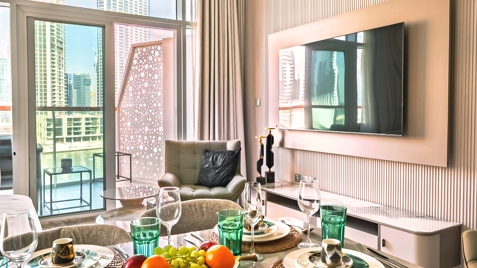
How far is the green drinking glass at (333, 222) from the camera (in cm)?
126.2
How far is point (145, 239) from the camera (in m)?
1.028
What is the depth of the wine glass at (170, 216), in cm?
113.3
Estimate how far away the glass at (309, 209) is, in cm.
126.7
